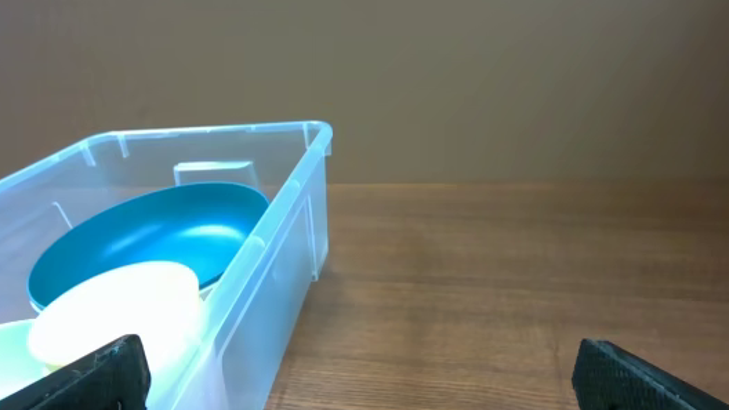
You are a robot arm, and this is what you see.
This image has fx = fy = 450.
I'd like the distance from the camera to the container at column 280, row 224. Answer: 26.5cm
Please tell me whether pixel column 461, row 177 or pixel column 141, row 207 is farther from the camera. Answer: Pixel column 461, row 177
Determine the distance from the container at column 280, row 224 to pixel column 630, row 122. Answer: 48.5cm
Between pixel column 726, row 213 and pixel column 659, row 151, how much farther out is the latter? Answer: 8.5cm
